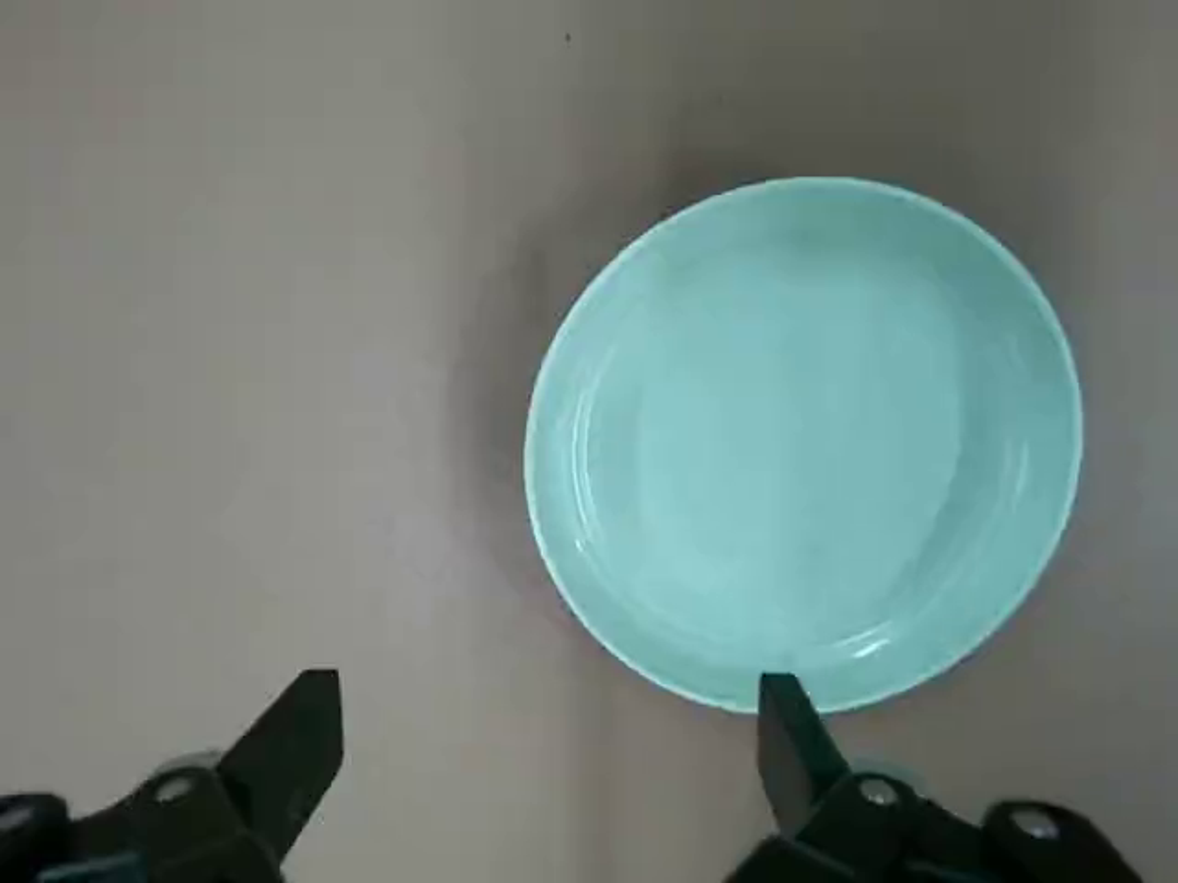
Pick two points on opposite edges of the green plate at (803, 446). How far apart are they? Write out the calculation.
Physical size: about 19.8 cm
Opposite edges: (525, 445), (1081, 445)
Apparent size = 1081 - 525 = 556 px
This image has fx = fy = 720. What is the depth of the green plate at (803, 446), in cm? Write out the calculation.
Distance from the camera = focal length * physical size / apparent size = 720 * 19.8 / 556 = 25.6 cm
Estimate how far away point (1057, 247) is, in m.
0.257
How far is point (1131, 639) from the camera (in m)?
0.290
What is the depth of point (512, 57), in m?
0.245
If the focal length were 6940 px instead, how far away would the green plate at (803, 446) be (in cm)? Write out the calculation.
Distance from the camera = focal length * physical size / apparent size = 6940 * 19.8 / 556 = 247.1 cm
